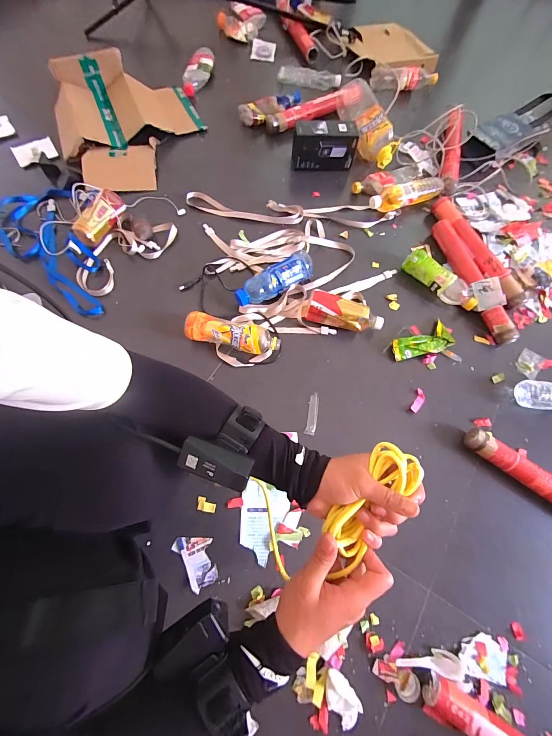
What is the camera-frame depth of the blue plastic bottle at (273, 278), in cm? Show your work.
Edge pixels: (236, 302), (312, 261)
Actual span parallel to the image plane ≈ 21.2 cm
Span in the image = √((312 - 236)² + (302 - 261)²) = 86 px
Focal length ≈ 310 px
Depth = focal length · actual span / span in the image = 310 · 21.2 / 86 = 76.4 cm
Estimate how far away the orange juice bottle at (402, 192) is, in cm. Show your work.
Edge pixels: (369, 204), (444, 183)
Actual span parallel to the image plane ≈ 23.0 cm
Span in the image = √((444 - 369)² + (204 - 183)²) = 78 px
Depth = focal length · actual span / span in the image = 310 · 23.0 / 78 = 91.4 cm
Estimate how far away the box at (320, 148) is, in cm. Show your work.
Edge pixels: (292, 145), (356, 145)
Actual span parallel to the image plane ≈ 19.5 cm
Span in the image = 356 - 292 = 64 px
Depth = focal length · actual span / span in the image = 310 · 19.5 / 64 = 94.5 cm
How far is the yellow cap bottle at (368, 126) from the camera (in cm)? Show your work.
Edge pixels: (346, 84), (380, 152)
Actual span parallel to the image plane ≈ 24.3 cm
Span in the image = √((380 - 346)² + (152 - 84)²) = 76 px
Depth = focal length · actual span / span in the image = 310 · 24.3 / 76 = 99.1 cm
